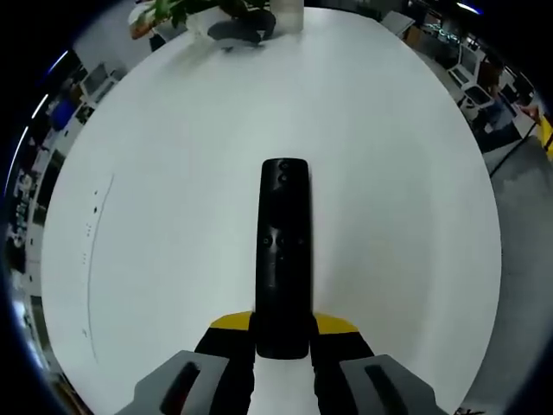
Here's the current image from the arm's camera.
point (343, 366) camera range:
2.0 inches
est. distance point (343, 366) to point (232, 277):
4.1 inches
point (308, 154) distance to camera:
6.2 inches
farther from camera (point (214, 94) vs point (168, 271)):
point (214, 94)
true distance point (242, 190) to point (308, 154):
2.7 inches
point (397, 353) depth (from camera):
4.2 inches
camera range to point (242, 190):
6.0 inches
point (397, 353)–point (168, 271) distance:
8.6 inches
